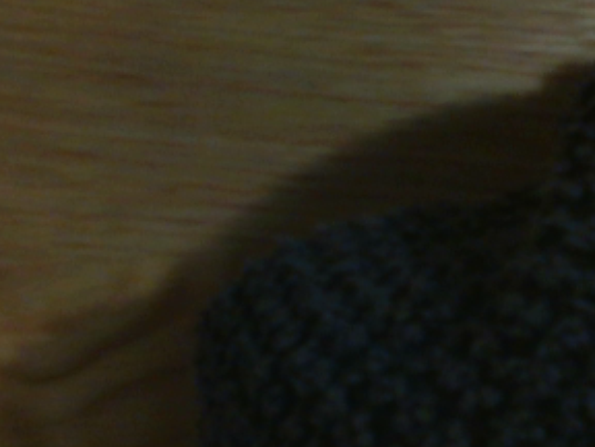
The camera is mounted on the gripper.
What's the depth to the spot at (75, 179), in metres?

~0.208 metres

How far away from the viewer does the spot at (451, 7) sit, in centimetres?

~22.3 centimetres

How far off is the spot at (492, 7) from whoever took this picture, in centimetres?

~22.4 centimetres

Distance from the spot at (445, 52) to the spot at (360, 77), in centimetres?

~1.6 centimetres

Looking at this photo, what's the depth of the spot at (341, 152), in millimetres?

~214 millimetres

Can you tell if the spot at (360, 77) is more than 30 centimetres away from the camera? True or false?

false

